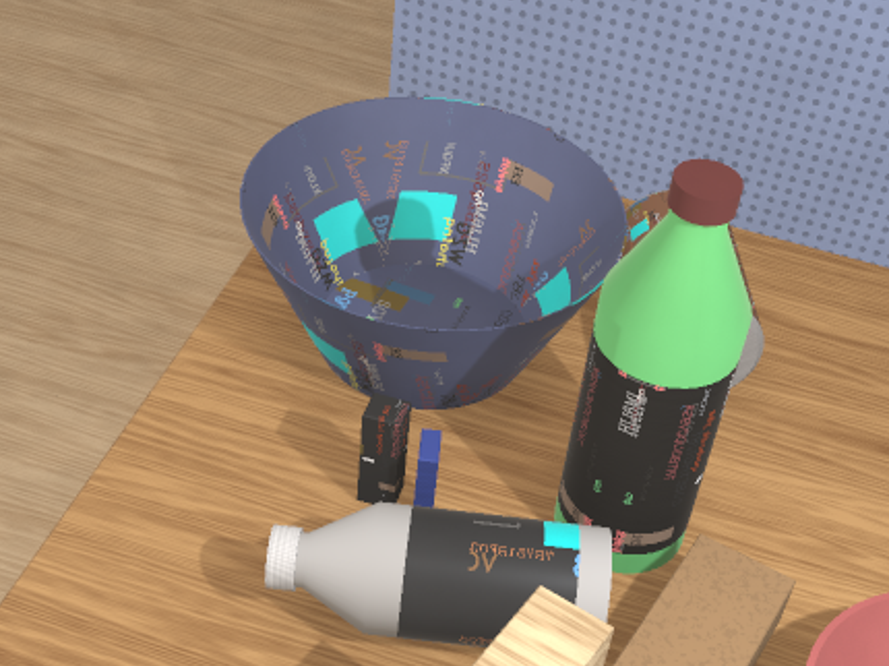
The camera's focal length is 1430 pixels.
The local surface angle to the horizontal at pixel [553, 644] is 0 deg.
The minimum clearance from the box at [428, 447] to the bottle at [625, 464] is 6.4 cm.
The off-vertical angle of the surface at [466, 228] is 25 deg.
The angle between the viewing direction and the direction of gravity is 49 deg.
